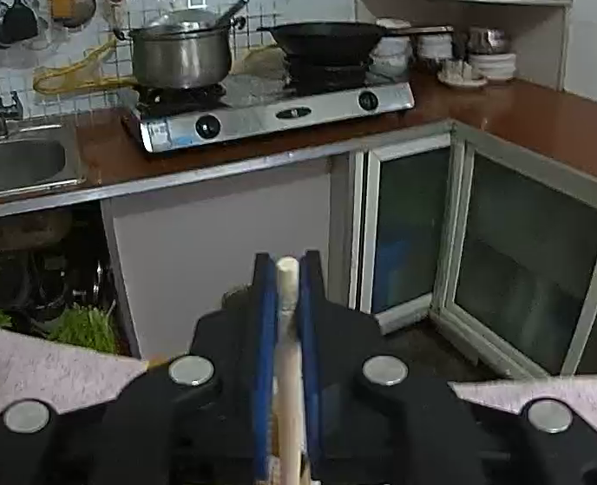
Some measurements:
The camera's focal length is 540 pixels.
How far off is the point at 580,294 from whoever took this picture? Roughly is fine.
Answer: 1157 mm.
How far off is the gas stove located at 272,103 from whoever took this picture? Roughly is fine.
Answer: 1193 mm.
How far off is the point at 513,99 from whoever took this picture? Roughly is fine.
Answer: 1535 mm.
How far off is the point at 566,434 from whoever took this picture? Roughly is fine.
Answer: 70 mm.
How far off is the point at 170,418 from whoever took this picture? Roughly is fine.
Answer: 75 mm.
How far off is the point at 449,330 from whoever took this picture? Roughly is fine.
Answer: 1620 mm.
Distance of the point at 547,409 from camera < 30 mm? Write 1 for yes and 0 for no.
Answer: 0
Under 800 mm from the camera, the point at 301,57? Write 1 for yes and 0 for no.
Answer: 0
